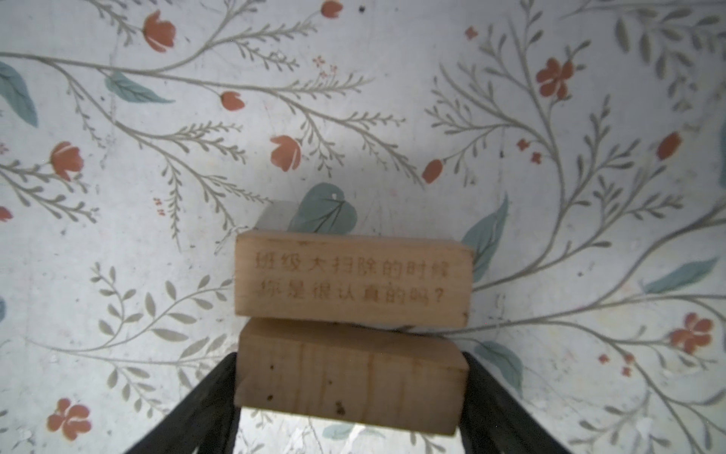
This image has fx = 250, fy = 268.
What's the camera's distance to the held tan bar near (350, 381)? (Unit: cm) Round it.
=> 8 centimetres or so.
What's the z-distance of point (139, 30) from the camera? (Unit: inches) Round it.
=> Depth: 3 inches.
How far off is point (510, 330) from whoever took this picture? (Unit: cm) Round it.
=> That's 10 centimetres.
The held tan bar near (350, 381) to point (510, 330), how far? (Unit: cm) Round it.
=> Looks like 6 centimetres.
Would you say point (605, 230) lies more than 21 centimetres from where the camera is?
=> No
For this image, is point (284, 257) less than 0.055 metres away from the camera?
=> No
